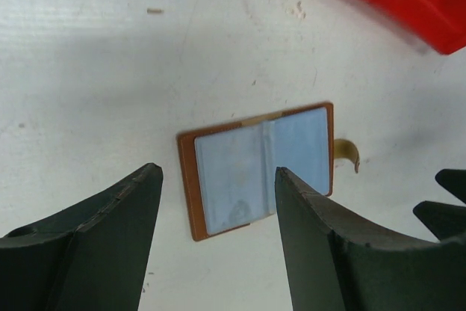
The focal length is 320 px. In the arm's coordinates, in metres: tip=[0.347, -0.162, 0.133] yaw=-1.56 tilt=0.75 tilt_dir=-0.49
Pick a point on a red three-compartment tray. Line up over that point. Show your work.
Red three-compartment tray: pixel (452, 17)
Going straight down, the gripper lands at: (159, 121)
Error right in the image ≈ 0.271 m
Error up in the image ≈ 0.088 m
Image right, in the arm's axes = (cos(yaw), sin(yaw)) = (cos(-1.56), sin(-1.56)) = (0.011, -1.000)
Image up, in the arm's axes = (-sin(yaw), cos(yaw)) = (1.000, 0.011)
Move = error right · image right + error up · image up = 0.271 · (0.011, -1.000) + 0.088 · (1.000, 0.011) = (0.091, -0.270) m
Goal = tip + move = (0.347, -0.162) + (0.091, -0.270) = (0.438, -0.432) m
Length of the move = √(0.091² + (-0.270)²) = 0.285 m
Already lined up (within 0.02 m)? 0.285 ≥ 0.02, so no
